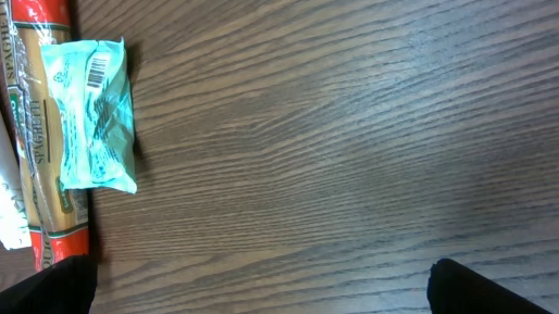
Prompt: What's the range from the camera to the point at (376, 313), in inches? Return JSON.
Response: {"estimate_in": 9.1}

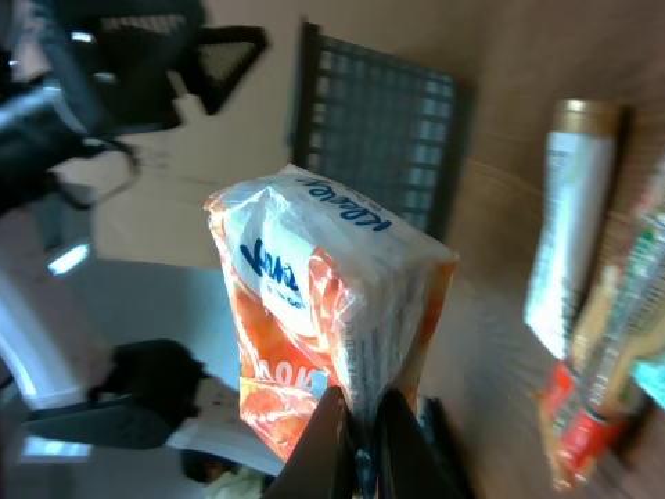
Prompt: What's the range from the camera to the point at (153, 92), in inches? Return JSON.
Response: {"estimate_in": 10.9}

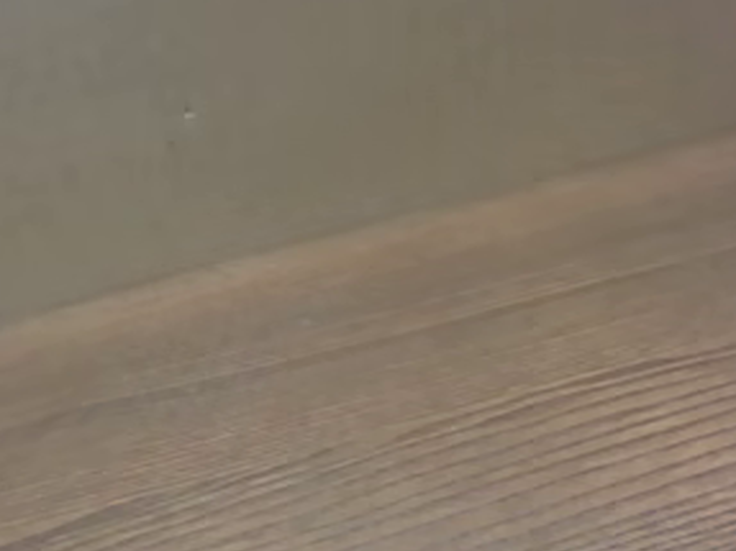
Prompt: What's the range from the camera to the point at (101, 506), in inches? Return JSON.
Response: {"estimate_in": 15.4}

